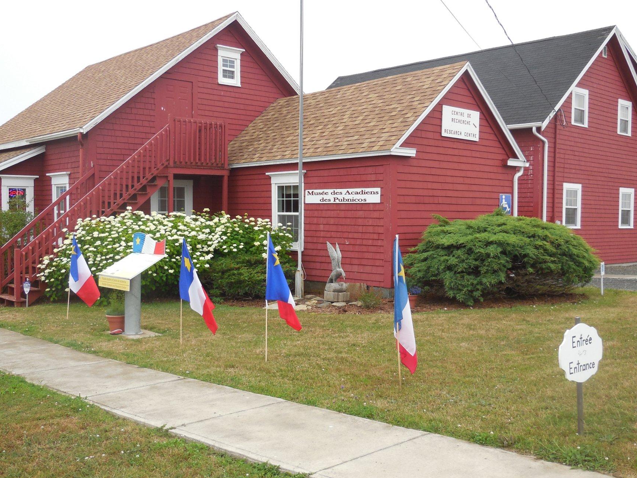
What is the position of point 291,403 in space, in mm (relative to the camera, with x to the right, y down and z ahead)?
(-264, 1616, 6540)

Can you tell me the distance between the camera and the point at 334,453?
510 centimetres

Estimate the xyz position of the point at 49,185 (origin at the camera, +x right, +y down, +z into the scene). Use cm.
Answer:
(-758, -151, 1880)

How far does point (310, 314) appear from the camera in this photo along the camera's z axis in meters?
12.2

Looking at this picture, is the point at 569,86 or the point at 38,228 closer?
the point at 38,228

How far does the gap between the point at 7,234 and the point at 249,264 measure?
583cm

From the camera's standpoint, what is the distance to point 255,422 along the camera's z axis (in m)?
5.90

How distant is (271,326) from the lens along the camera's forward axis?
10.9 m

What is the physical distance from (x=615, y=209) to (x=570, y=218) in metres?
2.56

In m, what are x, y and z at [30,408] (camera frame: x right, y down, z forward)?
(-2.75, 1.62, 6.36)

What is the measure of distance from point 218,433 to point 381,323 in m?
5.81

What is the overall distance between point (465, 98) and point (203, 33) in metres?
7.85

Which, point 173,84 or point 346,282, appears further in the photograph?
point 173,84

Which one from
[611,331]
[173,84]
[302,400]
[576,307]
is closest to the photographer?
[302,400]

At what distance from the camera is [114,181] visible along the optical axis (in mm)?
15600

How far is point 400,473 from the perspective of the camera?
184 inches

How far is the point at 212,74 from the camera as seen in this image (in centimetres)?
1882

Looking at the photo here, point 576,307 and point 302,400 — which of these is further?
point 576,307

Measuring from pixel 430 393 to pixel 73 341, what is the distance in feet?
18.2

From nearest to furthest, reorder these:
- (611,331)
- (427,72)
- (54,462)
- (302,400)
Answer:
(54,462) → (302,400) → (611,331) → (427,72)

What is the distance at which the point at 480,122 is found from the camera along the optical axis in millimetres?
15491

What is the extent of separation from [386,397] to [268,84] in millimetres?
15049

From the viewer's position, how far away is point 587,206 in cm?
2053
